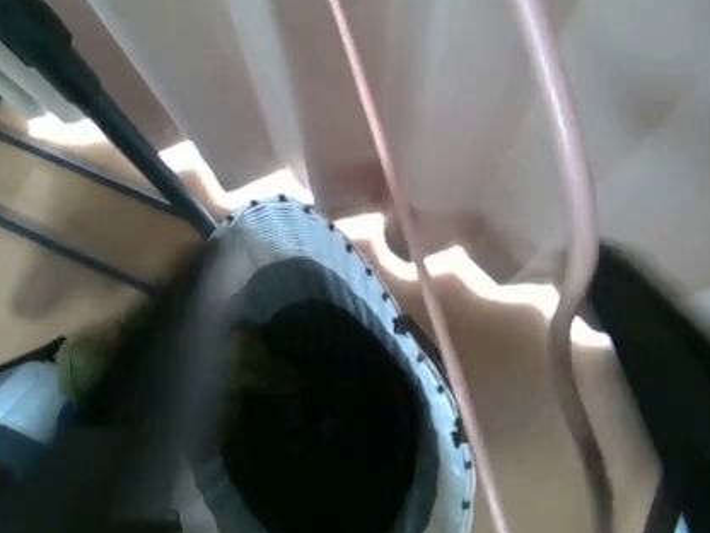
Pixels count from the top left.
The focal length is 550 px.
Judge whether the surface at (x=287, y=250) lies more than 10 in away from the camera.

yes

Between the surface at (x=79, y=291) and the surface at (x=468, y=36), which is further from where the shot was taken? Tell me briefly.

The surface at (x=79, y=291), by depth.

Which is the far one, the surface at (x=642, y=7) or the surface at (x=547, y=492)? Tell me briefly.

It's the surface at (x=547, y=492).

